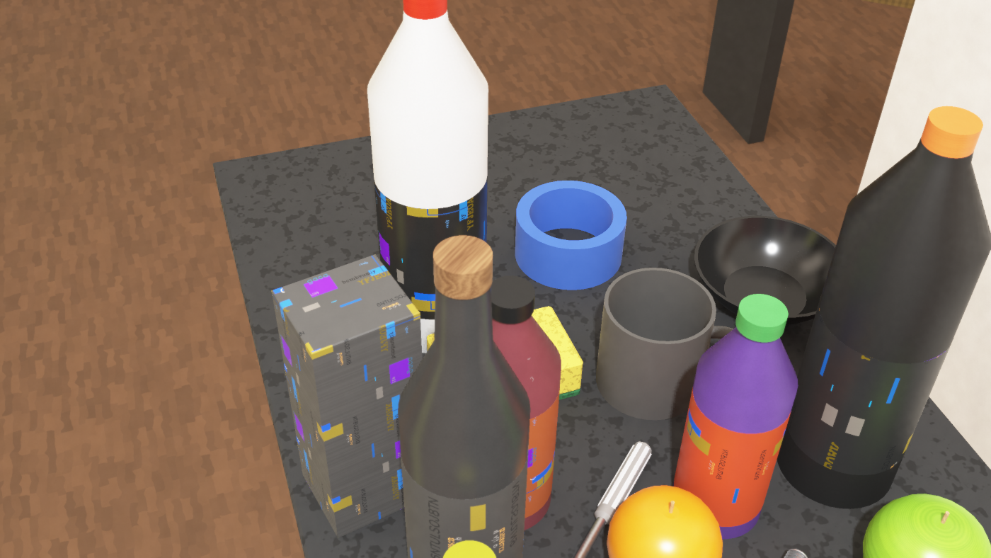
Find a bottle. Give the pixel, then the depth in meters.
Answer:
(738, 416), 0.684 meters

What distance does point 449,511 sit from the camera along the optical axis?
2.031ft

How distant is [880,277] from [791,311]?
293mm

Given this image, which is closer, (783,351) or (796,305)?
(783,351)

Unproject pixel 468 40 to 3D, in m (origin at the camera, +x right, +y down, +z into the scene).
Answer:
(-0.078, -0.681, 3.068)

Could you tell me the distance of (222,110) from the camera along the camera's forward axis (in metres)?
2.78

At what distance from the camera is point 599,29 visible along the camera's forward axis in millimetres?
3127

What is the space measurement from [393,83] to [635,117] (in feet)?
1.59

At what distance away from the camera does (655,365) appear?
31.92 inches

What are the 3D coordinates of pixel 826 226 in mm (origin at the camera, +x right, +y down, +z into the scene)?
(759, -119, 2458)

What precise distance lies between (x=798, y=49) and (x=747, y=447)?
2570mm

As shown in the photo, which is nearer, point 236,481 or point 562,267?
point 562,267

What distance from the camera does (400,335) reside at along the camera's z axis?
26.40 inches

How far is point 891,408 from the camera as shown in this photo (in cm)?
71.7

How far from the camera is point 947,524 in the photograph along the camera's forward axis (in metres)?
0.69

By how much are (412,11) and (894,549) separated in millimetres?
476

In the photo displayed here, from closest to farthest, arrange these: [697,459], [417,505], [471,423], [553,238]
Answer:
[471,423]
[417,505]
[697,459]
[553,238]

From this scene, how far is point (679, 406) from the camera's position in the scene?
84.9cm
